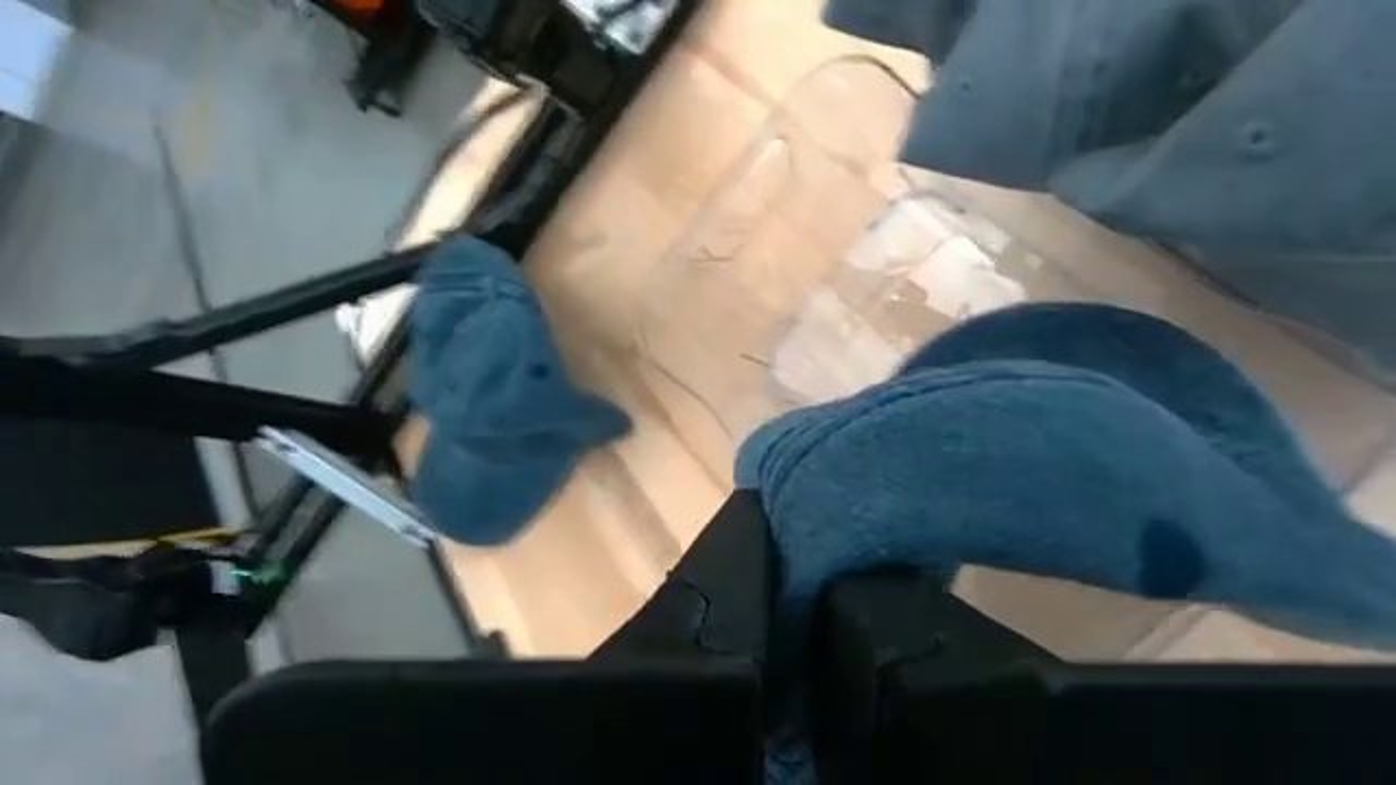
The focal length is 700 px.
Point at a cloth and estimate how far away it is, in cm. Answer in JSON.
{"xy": [515, 417], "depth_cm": 44.2}
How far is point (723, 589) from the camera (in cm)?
7.1
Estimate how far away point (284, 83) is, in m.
2.923
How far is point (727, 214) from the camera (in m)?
0.469
